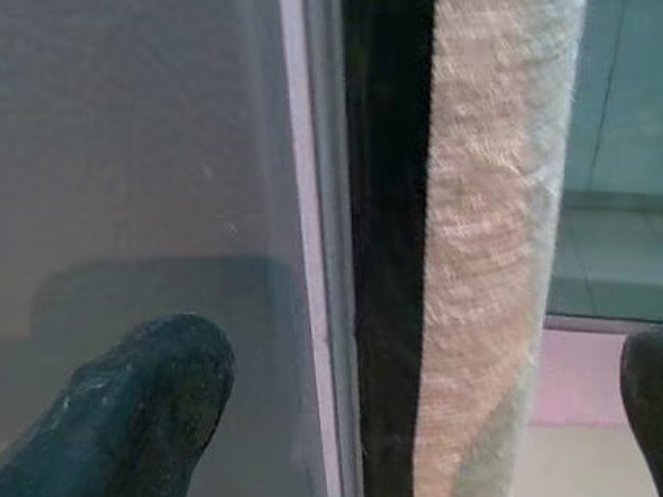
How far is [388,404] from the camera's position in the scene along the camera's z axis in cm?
12.7

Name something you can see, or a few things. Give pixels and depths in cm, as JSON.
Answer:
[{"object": "cloth", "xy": [507, 225], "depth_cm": 11.1}]

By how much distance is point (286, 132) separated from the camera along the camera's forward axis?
10.4 cm

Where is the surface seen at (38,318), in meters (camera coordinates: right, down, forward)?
(-0.059, 0.014, 0.132)

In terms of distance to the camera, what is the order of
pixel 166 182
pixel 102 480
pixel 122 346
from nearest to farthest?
pixel 102 480 → pixel 122 346 → pixel 166 182

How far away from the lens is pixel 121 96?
107mm

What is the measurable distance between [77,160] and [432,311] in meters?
0.068

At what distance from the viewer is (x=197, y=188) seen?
0.371 feet

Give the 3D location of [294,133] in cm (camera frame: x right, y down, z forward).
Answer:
(-0.6, -1.8, 10.4)

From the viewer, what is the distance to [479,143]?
0.101 m

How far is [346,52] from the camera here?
9.5 centimetres

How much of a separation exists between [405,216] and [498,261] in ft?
0.069

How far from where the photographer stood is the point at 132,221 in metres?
0.118

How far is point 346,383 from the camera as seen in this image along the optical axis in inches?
5.02

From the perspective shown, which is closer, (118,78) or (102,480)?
(102,480)

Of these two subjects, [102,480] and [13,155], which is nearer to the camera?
[102,480]

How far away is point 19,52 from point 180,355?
58 mm
